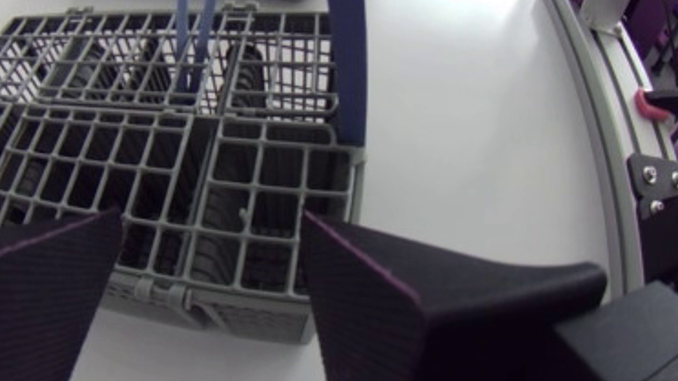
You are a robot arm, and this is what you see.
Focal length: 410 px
distance from point (441, 172) to point (252, 144) (centimetres) = 18
point (113, 221) distance to camera (centimetres) = 10
farther from camera (point (252, 144) vs point (39, 281)) = point (252, 144)
point (314, 143) camera depth (centimetres) = 16
point (39, 281) → point (113, 221) length (centimetres) = 4
depth of point (245, 329) (centimetres) = 21
closer to viewer point (441, 172) vs point (71, 230) = point (71, 230)
